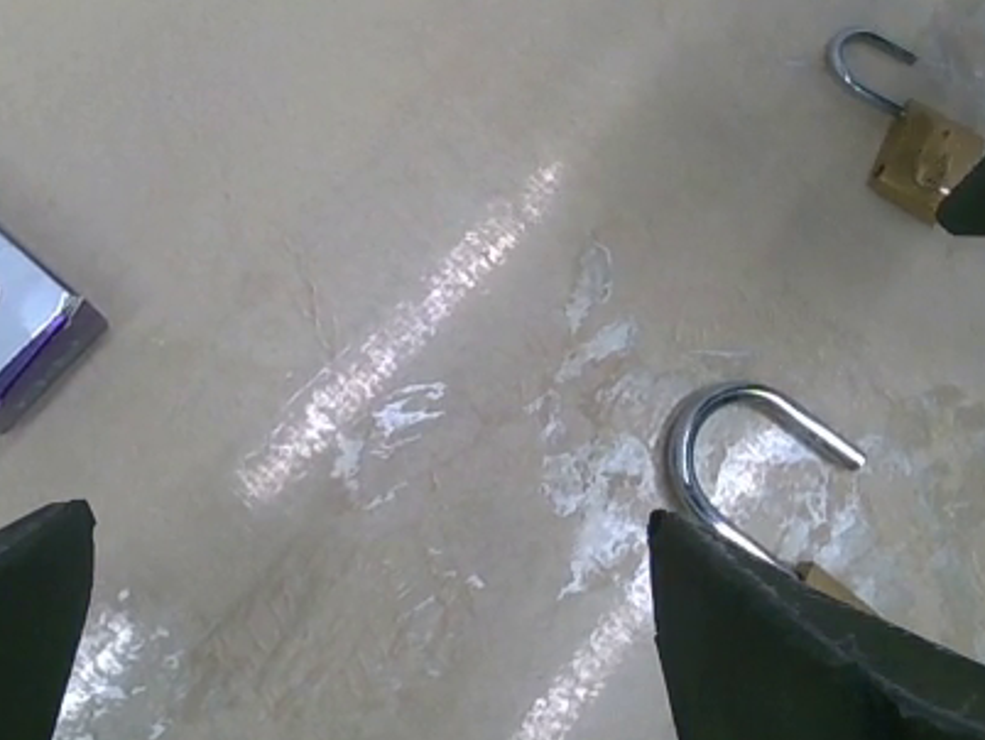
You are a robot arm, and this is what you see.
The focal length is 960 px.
State whether the brass padlock at (929, 150) appears left or right of the gripper.
1) right 2) left
1
Camera-to-brass padlock at (929, 150) range?
1) 338 millimetres 2) 712 millimetres
1
